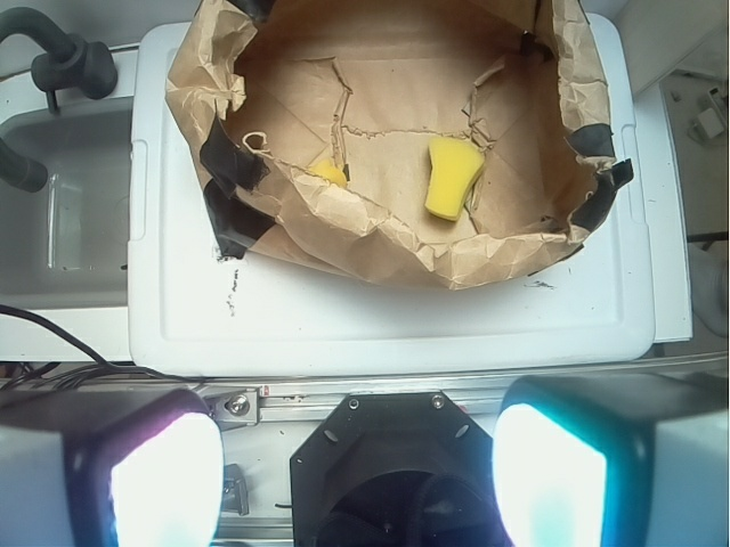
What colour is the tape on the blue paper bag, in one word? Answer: Brown
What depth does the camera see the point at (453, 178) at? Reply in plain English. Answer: The distance from the camera to the point at (453, 178) is 10.6 in.
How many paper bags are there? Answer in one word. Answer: One
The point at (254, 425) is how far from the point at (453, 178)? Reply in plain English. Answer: A string stretched from the point at (453, 178) to the point at (254, 425) would measure 9.4 in.
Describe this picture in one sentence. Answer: An open brown paper bag with yellow objects inside sits on a white plastic surface beside a grey sink, with parts of a gripper at the bottom of the view.
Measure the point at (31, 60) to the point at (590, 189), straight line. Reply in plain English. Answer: The point at (31, 60) and the point at (590, 189) are 18.8 in apart.
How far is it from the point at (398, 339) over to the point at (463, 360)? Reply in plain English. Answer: Taking depth into account, the point at (398, 339) and the point at (463, 360) are 2.1 in apart.
